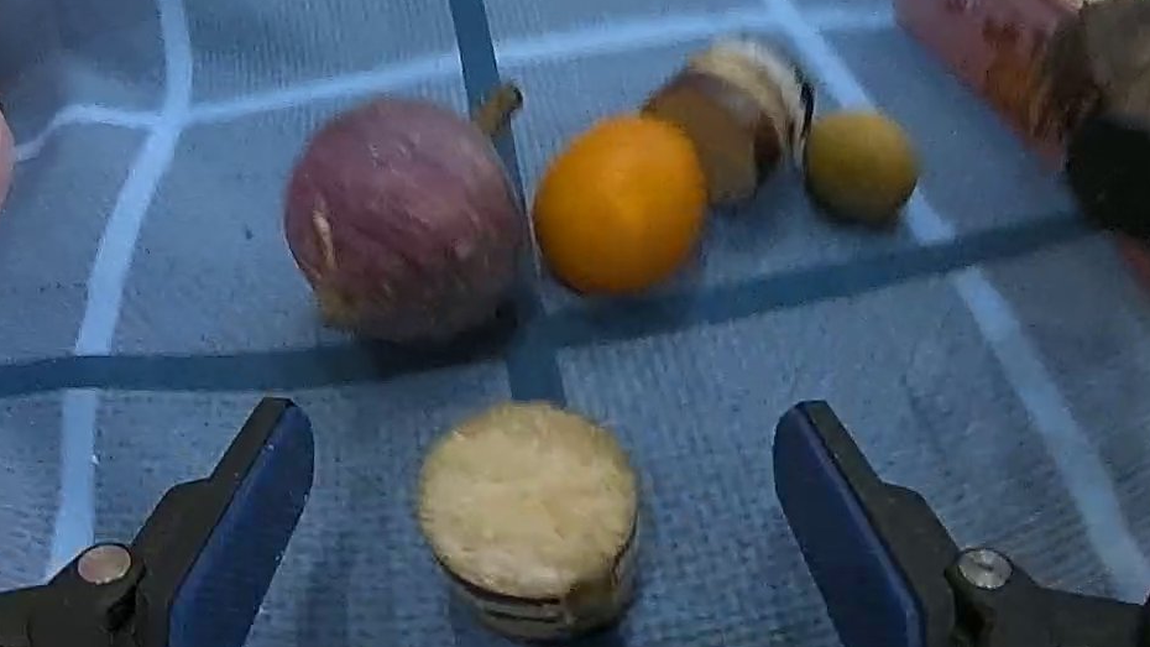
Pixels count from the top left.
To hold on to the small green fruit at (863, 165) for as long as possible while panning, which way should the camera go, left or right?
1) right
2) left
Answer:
1) right
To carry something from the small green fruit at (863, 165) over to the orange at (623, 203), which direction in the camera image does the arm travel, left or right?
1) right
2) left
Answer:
2) left
